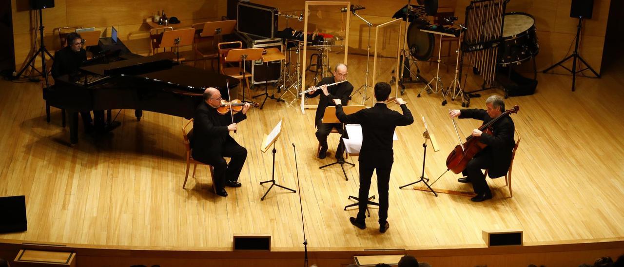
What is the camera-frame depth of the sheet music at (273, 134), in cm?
641.4
